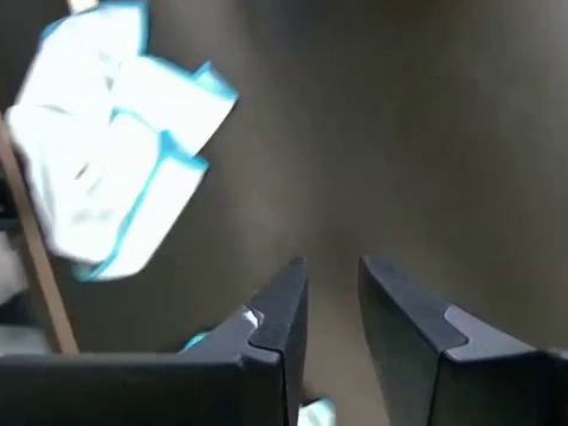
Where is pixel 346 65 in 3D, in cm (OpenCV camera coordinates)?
(5.9, -13.8, 35.9)

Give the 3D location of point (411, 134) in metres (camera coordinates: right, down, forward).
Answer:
(0.117, -0.072, 0.349)

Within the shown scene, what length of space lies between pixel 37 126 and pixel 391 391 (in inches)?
15.14

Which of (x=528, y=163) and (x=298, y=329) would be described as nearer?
(x=298, y=329)

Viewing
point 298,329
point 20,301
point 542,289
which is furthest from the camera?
point 20,301

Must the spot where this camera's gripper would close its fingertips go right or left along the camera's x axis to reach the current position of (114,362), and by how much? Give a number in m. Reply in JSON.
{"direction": "left", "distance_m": 0.032}

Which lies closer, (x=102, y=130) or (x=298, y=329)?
(x=298, y=329)

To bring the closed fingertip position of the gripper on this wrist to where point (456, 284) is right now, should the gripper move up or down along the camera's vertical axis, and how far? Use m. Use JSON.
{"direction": "down", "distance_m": 0.047}

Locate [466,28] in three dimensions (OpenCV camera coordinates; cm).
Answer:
(17.1, -17.2, 35.0)

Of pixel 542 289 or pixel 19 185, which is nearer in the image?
pixel 542 289

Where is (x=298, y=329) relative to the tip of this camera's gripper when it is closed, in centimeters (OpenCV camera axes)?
(-1.3, 0.4, -3.2)

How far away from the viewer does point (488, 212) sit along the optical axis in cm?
34.3

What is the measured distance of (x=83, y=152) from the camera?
337 mm

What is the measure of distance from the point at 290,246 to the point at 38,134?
0.805 feet

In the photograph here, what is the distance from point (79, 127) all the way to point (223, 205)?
145mm

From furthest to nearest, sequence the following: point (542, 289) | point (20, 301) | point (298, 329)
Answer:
point (20, 301) → point (542, 289) → point (298, 329)

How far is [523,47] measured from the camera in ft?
1.127

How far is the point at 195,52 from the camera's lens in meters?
0.375

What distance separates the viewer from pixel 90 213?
33.5 centimetres

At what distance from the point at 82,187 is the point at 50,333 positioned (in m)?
0.154

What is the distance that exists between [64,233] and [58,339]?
11.3 centimetres

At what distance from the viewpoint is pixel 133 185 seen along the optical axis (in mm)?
351

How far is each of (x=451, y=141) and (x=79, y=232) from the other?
337 mm

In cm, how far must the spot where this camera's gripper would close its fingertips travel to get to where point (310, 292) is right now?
25.0

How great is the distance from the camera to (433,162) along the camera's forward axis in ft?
1.136

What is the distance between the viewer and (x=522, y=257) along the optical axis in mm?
339

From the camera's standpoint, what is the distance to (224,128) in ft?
1.207
